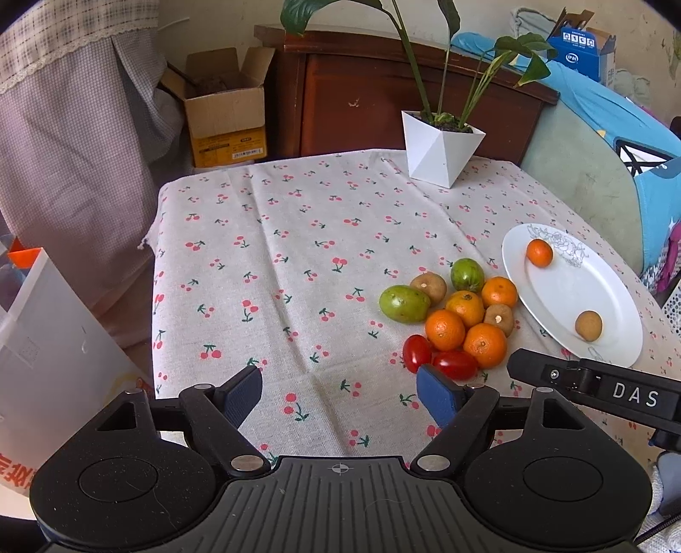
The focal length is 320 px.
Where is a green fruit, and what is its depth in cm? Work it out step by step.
Pixel: (403, 304)
Edges: (380, 296), (427, 312)
Apparent size = √((427 − 380)² + (312 − 296)²) = 50 px
Real size ≈ 3.5 cm
Depth = focal length × real size ÷ apparent size = 320 × 3.5 ÷ 50 = 22.4 cm
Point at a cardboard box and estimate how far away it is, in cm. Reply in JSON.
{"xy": [225, 121], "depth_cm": 42.2}
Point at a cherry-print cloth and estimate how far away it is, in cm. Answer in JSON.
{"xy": [277, 260], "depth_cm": 26.2}
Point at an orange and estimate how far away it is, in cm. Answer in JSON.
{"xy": [485, 340], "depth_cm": 20.2}
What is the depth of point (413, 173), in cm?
39.9
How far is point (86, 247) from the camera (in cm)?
35.7
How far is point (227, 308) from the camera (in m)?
0.222
